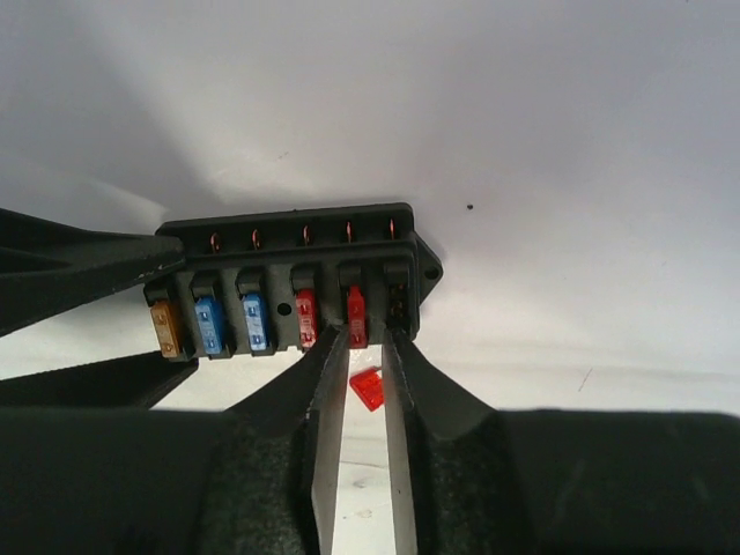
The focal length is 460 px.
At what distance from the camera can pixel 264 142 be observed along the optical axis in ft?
0.516

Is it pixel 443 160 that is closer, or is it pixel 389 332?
pixel 389 332

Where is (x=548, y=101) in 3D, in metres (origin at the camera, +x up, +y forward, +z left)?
(0.060, 0.152, -0.059)

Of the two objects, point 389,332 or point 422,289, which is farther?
point 422,289

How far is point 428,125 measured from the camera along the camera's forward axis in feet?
0.509

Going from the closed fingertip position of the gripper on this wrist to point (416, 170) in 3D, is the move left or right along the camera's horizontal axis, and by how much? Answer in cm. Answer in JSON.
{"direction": "right", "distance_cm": 2.1}

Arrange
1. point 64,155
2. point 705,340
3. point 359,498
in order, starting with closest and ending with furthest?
point 64,155 < point 705,340 < point 359,498

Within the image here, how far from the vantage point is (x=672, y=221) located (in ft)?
0.563

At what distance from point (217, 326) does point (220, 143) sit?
2.51 inches

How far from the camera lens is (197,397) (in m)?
0.208

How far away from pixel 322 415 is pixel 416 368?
3.3 centimetres

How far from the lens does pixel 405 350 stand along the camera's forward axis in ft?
0.377

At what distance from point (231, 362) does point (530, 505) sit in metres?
0.185

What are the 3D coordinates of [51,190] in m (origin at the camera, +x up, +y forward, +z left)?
(0.033, 0.164, 0.118)

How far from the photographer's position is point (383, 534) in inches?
9.99

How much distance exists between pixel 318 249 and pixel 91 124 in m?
0.088

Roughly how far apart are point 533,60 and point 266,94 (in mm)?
88

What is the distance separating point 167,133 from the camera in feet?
0.511

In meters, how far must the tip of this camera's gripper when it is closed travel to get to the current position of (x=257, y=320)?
0.036

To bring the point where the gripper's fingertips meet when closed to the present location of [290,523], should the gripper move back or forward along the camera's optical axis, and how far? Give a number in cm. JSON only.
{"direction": "back", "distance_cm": 9.0}

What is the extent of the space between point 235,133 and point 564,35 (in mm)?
113

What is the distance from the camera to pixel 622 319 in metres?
0.191

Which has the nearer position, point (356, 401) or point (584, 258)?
point (584, 258)

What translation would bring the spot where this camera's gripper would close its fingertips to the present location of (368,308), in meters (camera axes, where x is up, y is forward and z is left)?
(0.008, 0.014, -0.004)

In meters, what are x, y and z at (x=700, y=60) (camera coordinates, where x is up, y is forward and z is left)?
(0.072, 0.147, -0.107)

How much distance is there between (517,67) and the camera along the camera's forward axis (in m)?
0.147

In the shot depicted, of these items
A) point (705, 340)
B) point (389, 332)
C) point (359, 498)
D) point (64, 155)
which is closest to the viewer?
point (389, 332)
